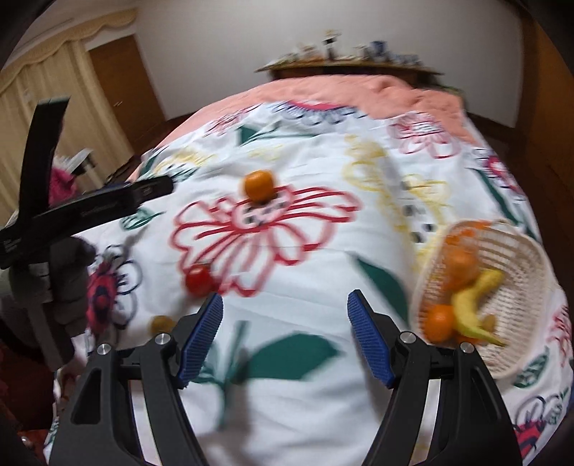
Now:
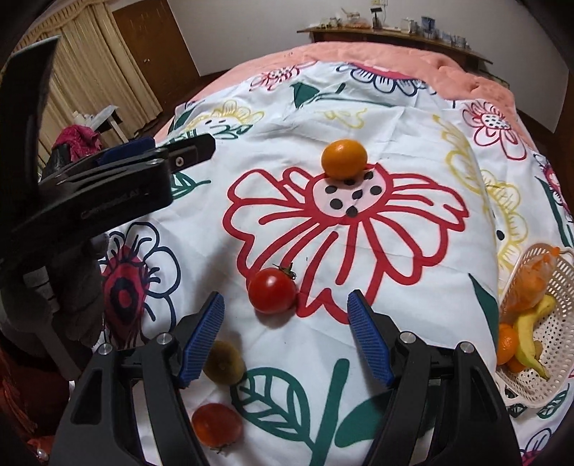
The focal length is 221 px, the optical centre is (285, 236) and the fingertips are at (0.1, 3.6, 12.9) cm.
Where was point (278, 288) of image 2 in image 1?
[201, 276]
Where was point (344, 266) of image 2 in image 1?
[249, 260]
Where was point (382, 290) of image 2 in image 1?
[274, 271]
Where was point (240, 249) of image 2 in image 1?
[181, 257]
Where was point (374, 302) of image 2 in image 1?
[267, 280]
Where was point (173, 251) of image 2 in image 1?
[136, 262]
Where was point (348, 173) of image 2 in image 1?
[259, 196]
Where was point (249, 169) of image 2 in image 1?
[191, 202]
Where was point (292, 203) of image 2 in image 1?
[219, 223]
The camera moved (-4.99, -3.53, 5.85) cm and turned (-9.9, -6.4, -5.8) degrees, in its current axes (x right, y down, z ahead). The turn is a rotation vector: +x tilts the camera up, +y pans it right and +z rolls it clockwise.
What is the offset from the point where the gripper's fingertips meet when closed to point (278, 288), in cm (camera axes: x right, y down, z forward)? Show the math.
Match in image 1: (201, 276)
Lens distortion: small
With the camera's turn undone = (201, 276) rotated by (9.9, 6.4, 5.8) degrees = (228, 230)
Disparity in y = 230 − 288 = -58 px
Pixels from centre = 230 − 236 = -6 px
Depth = (focal length × move down − pixels from centre × move ahead) / disparity = (221 × (-3.53) − (-6) × 5.85) / (-58) = (-780.13 − (-35.1)) / (-58) = -745.03 / (-58) = 12.8 cm
Right of the camera = (x − centre x) × depth / focal length = (278 − 285) × 12.8 / 221 = -0.4 cm
Down from the camera = (y − centre y) × depth / focal length = (288 − 236) × 12.8 / 221 = 3.0 cm
Offset = (right, down, depth) − fingertips = (-0.4, 3.0, 12.8) − (0.1, 3.6, 12.9) = (-0.5, -0.6, -0.1) cm
Between the fingers? yes
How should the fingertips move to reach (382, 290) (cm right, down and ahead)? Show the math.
Match in image 1: (274, 271)
Lens distortion: too large to triangulate
Depth ≈ 12.1 cm
Right of the camera ≈ 5.8 cm
Down from the camera ≈ 3.2 cm
Offset = (right, down, depth) − fingertips = (5.8, 3.2, 12.1) − (0.1, 3.6, 12.9) = (5.7, -0.4, -0.8) cm
Between the fingers? no
